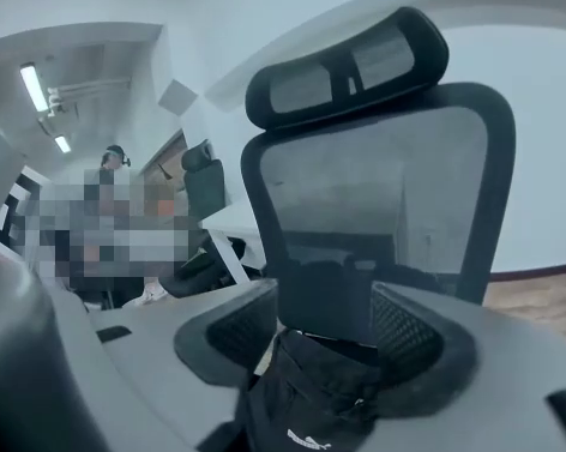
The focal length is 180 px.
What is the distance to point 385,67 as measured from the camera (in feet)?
0.561

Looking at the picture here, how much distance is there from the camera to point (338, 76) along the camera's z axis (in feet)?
0.732

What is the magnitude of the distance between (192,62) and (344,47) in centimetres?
128.8

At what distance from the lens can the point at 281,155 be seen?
342mm

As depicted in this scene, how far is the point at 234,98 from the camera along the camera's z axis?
1.046 m

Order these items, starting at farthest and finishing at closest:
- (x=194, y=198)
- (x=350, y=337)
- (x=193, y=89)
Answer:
(x=194, y=198) → (x=193, y=89) → (x=350, y=337)

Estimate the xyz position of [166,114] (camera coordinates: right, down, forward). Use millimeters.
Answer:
(-1254, -1066, 1543)

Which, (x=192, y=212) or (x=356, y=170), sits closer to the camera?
(x=356, y=170)

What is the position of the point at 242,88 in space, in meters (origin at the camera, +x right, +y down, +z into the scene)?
(-0.298, -0.862, 0.971)

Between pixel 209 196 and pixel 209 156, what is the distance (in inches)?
10.27

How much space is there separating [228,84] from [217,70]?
0.371 ft

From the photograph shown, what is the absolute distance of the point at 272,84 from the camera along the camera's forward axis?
11.44 inches

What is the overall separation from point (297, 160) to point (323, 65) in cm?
18.1

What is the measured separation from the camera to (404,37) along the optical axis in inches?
5.08

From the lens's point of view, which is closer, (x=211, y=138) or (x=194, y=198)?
(x=211, y=138)

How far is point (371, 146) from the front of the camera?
24.2 cm

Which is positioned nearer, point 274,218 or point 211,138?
point 274,218

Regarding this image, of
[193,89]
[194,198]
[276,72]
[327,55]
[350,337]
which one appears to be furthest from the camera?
[194,198]

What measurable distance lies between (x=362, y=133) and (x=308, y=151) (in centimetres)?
10.3

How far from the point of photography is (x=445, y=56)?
107 millimetres

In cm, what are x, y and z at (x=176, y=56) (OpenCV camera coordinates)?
(-76.6, -104.0, 82.9)

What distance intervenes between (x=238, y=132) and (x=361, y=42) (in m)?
1.130

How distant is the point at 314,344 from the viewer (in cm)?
40.4
